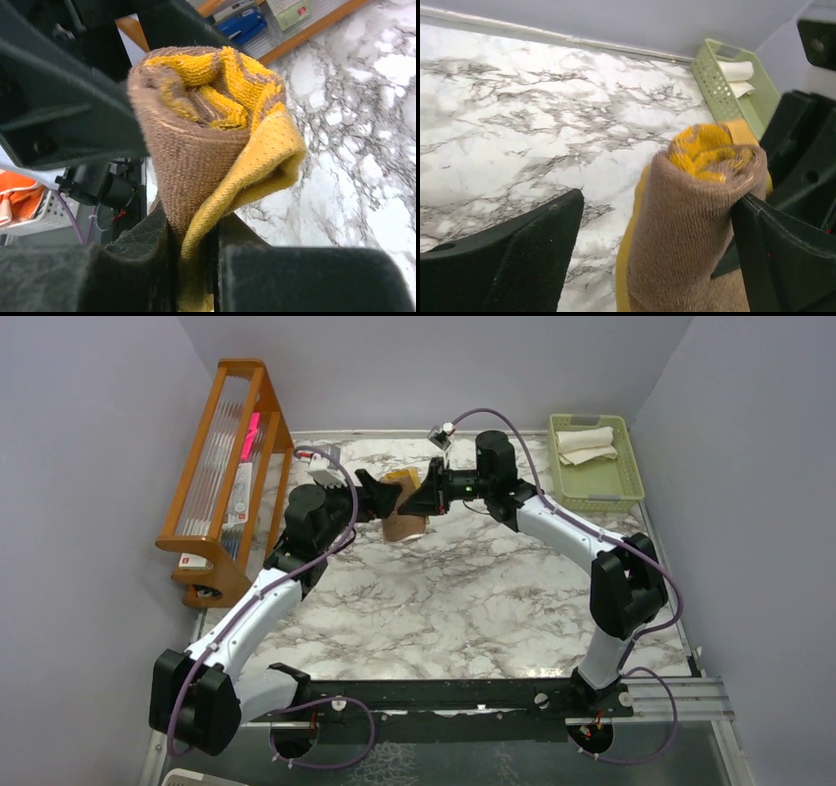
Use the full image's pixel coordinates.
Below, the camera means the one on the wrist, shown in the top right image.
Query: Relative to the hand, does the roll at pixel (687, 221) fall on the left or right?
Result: right
